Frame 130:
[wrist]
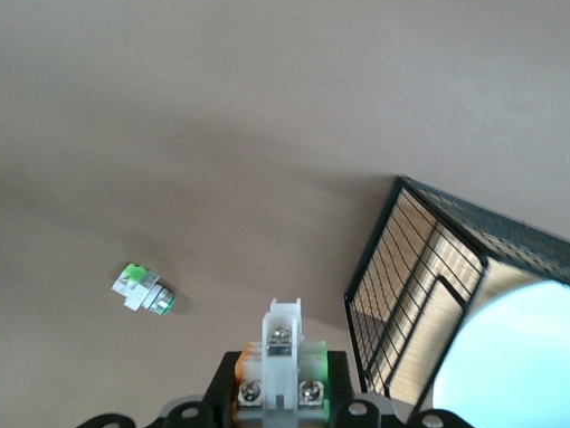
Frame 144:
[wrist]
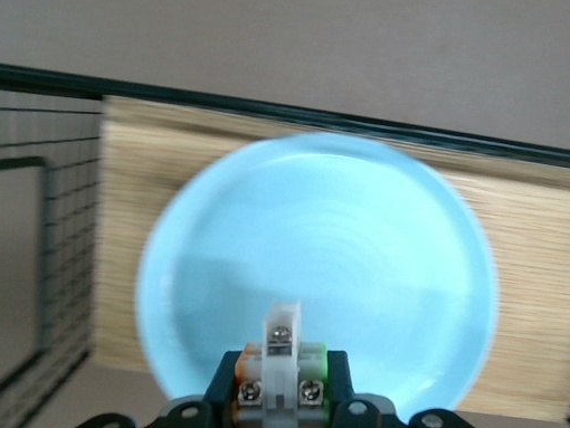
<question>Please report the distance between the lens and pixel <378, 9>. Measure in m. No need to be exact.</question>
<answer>About 0.36 m from the camera.</answer>
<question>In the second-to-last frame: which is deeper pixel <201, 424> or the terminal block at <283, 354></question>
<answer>The terminal block at <283, 354> is farther.</answer>
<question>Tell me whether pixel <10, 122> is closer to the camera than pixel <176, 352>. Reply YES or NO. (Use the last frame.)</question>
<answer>NO</answer>
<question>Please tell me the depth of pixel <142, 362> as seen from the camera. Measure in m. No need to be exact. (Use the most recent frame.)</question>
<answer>0.25 m.</answer>
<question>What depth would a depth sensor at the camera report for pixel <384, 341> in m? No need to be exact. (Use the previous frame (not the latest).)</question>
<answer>Looks like 0.35 m.</answer>
